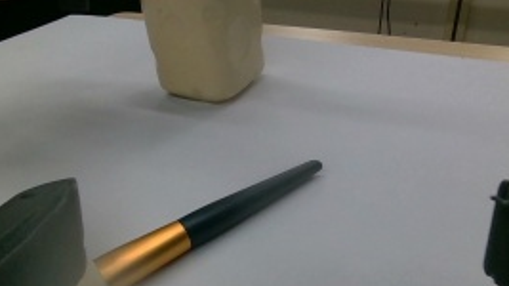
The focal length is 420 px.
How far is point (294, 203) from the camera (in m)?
0.247
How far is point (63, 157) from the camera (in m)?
0.316
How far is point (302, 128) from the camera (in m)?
0.315
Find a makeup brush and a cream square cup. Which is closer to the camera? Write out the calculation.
Makeup brush: at (138, 258), depth ≈ 20.5 cm
Cream square cup: at (203, 12), depth ≈ 31.2 cm
Compare the depths: 20.5 < 31.2
Closer to the camera: makeup brush
